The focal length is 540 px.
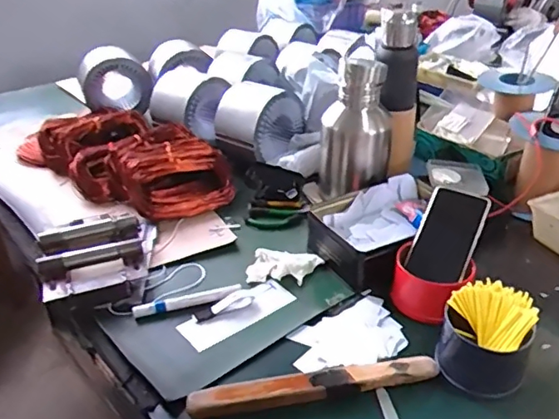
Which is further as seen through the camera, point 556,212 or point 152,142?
point 152,142

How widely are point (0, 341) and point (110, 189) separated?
3.666 ft

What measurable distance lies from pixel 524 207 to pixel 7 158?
1043 millimetres

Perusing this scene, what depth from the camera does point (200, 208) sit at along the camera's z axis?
37.54 inches

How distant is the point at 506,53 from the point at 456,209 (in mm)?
1027

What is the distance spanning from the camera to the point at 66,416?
1.66m

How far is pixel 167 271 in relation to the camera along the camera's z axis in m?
0.81

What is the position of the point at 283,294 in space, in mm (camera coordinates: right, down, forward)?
(5, 119, 746)

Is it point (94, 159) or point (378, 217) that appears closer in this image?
point (378, 217)

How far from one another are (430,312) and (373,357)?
0.11m

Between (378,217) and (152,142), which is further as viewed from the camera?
(152,142)

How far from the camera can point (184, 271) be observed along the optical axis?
2.644 feet

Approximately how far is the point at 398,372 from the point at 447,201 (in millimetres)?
261

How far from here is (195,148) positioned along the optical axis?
103.6cm

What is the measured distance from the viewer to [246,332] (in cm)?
69.0

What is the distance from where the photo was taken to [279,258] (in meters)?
0.80

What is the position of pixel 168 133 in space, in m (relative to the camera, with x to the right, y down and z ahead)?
(-0.214, -0.147, 1.045)

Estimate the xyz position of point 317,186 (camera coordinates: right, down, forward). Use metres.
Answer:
(0.071, -0.043, 0.996)

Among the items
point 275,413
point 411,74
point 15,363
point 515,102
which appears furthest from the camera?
point 15,363

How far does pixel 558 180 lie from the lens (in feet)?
2.99

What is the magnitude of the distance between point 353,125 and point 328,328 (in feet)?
1.20

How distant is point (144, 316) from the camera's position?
716 millimetres

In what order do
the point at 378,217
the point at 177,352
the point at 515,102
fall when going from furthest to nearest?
the point at 515,102
the point at 378,217
the point at 177,352
